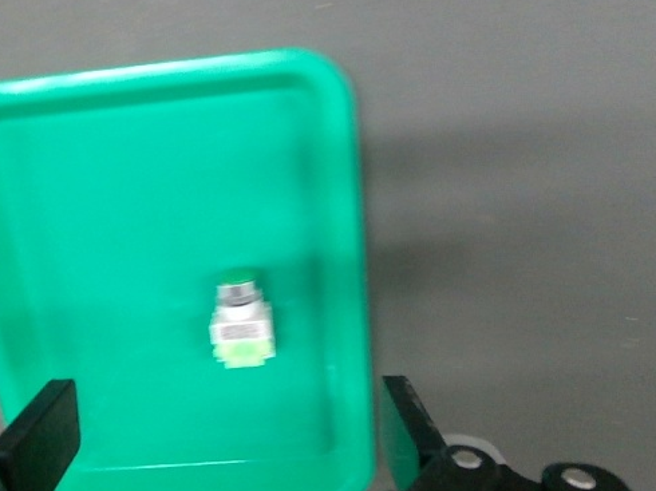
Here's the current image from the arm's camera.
Which ways, and how much each, should the gripper shift so its fingertips land on the green tray at pixel (x=99, y=224)?
The fingertips need to go 10.3cm to the left, 3.9cm up and 19.7cm forward.
Estimate how much forward motion is left before the fingertips come level with the green-topped white button at pixel (x=240, y=328).
Approximately 17.8cm.
